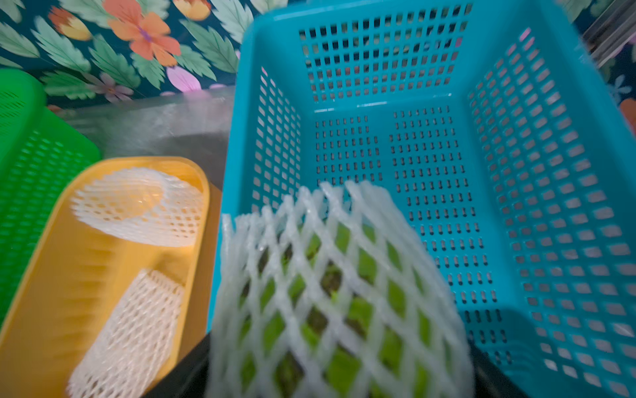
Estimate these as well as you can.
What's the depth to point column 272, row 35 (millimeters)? 213
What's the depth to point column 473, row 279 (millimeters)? 214
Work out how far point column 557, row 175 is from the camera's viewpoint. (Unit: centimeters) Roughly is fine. 17
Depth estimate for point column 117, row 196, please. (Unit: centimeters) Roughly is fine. 19
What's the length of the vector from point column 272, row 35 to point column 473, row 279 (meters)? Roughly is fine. 0.29
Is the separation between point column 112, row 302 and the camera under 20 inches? Yes.
